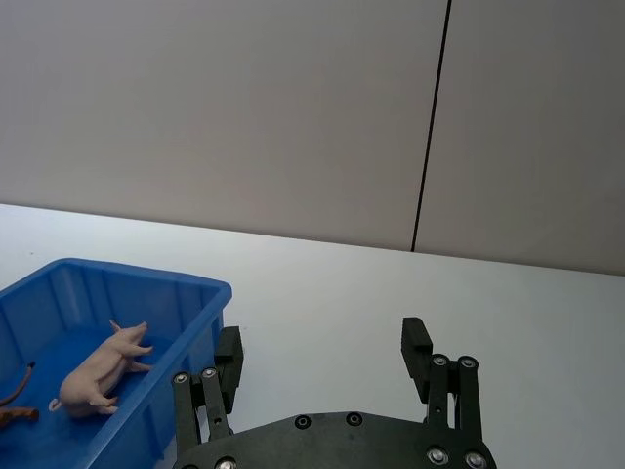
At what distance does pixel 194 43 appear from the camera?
48.4 centimetres

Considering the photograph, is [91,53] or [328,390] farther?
[91,53]

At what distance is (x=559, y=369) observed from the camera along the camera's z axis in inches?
13.72

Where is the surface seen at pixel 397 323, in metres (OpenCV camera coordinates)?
(0.091, 0.093, 0.404)

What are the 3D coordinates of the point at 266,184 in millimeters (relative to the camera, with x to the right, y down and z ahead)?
(-65, -73, 552)

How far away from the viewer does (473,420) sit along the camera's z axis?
0.132 m

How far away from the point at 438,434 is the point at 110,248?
1.716 feet

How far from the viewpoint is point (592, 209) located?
0.461 meters

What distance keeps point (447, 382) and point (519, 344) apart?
28.5 cm

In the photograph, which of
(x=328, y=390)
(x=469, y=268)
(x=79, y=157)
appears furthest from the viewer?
(x=79, y=157)

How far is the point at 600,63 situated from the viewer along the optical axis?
398 mm

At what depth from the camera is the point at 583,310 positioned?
1.395 feet

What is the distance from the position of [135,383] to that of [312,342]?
0.526 feet

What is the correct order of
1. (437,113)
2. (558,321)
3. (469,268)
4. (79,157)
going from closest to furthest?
(558,321), (437,113), (469,268), (79,157)

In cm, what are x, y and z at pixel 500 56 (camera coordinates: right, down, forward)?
(20.9, -19.7, 42.1)

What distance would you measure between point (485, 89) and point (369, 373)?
340 mm

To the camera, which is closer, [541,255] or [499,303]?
[499,303]

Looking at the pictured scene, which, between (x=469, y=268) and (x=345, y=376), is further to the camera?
(x=469, y=268)

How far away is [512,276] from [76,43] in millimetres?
650

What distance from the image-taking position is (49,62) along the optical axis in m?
0.530

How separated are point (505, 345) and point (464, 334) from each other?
3.9 centimetres

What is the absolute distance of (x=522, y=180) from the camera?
0.468 metres

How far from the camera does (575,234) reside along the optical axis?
0.479 meters
